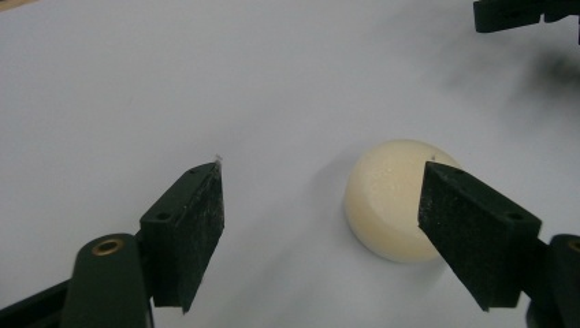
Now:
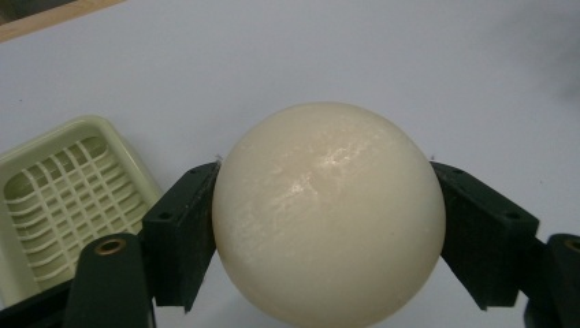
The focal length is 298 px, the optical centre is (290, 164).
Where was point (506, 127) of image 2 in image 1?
[386, 124]
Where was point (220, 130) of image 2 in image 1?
[50, 162]
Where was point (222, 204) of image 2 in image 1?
moved
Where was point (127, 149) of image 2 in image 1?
out of view
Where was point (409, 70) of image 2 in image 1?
[285, 73]
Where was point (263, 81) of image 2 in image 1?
[114, 100]
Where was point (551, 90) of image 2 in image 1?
[432, 81]
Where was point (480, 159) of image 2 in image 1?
[356, 161]
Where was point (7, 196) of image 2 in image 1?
out of view
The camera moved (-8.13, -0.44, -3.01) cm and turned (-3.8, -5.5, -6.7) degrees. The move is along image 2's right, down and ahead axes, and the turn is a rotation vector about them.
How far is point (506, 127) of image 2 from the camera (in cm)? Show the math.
Same point in image 1: (386, 124)
Lens distortion: small
Corrected for the turn = (386, 124) rotated by (3.8, 5.5, 6.7) degrees = (425, 116)
Disparity in x = 425 - 506 = -81 px
Pixels from centre = 425 - 290 = 135 px
Depth = (focal length · move right - pixels from centre · move ahead) / disparity = (298 · (-8.13) - 135 · (-3.01)) / (-81) = (-2422.74 - (-406.35)) / (-81) = -2016.39 / (-81) = 24.9 cm
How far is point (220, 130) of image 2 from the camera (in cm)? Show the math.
Same point in image 1: (50, 162)
Lens distortion: small
Corrected for the turn = (50, 162) rotated by (3.8, 5.5, 6.7) degrees = (96, 118)
Disparity in x = 96 - 220 = -124 px
Pixels from centre = 96 - 290 = -194 px
Depth = (focal length · move right - pixels from centre · move ahead) / disparity = (298 · (-8.13) - (-194) · (-3.01)) / (-124) = (-2422.74 - 583.94) / (-124) = -3006.68 / (-124) = 24.2 cm
